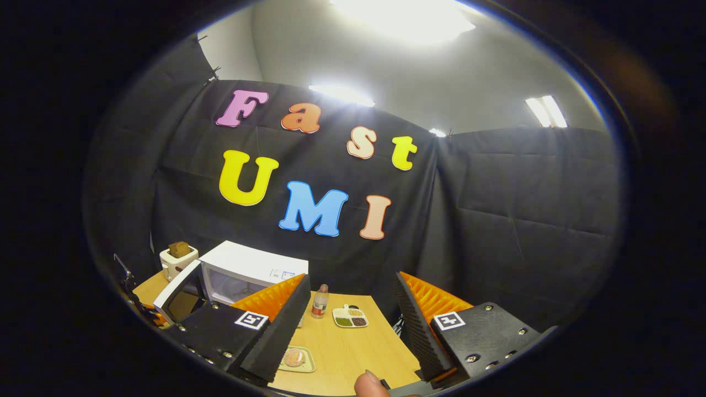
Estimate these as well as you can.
Prompt: How far does point (x=439, y=272) sit from point (x=372, y=257)?
(A) 79 mm
(B) 240 mm
(C) 417 mm
(D) 138 mm
Response: (C)

Prompt: Tell me how far it is between point (x=255, y=139) and point (x=323, y=122).
(A) 1231 mm
(B) 587 mm
(C) 850 mm
(D) 405 mm
Response: (D)

Prompt: Give me the direct distance from point (x=399, y=88) to point (x=496, y=236).
(A) 1134 mm
(B) 2421 mm
Response: (B)

Prompt: Is point (x=372, y=257) set back farther from the camera than point (x=399, y=88)?
(A) No
(B) Yes
Response: (A)

